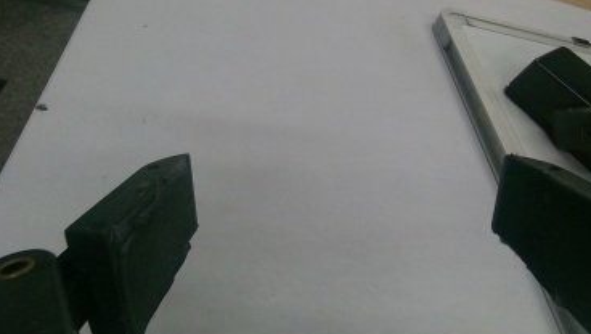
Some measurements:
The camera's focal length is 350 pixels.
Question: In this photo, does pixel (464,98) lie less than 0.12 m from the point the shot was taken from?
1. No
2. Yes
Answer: 1

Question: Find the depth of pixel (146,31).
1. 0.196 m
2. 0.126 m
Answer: 1

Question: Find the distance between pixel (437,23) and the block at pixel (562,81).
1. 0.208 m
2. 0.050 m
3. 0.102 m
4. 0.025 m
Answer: 3

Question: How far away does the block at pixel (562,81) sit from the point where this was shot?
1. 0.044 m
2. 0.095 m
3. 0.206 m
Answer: 3

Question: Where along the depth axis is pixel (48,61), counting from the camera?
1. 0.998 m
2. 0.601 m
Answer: 1

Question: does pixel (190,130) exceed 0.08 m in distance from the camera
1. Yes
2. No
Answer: 1

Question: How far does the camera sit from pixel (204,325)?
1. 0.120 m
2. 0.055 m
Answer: 1

